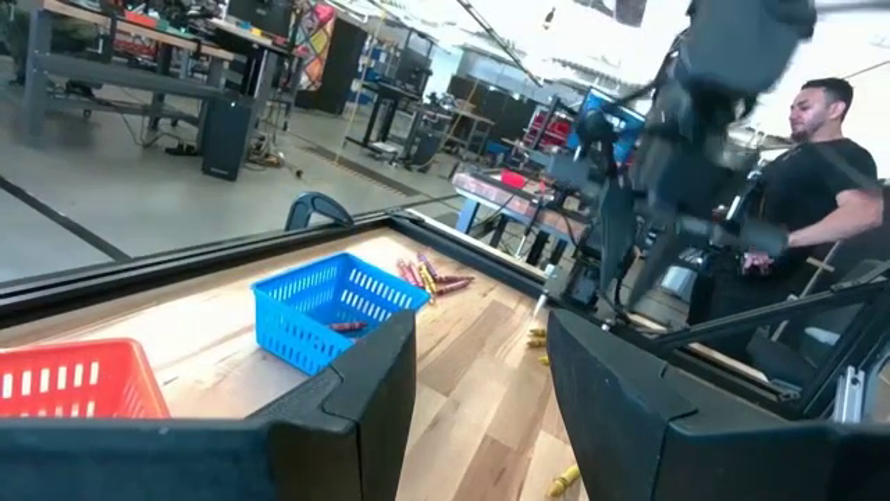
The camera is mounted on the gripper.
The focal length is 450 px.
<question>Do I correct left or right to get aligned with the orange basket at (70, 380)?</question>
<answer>left</answer>
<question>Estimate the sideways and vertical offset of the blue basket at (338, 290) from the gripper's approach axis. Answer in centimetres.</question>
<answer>left 13.1 centimetres, down 15.0 centimetres</answer>
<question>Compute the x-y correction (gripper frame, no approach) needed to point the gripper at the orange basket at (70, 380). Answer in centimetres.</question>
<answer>left 21.7 centimetres, down 9.3 centimetres</answer>
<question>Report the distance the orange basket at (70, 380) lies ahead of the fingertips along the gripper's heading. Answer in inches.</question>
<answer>4.3 inches</answer>
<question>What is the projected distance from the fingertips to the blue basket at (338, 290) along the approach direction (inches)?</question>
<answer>14.0 inches</answer>
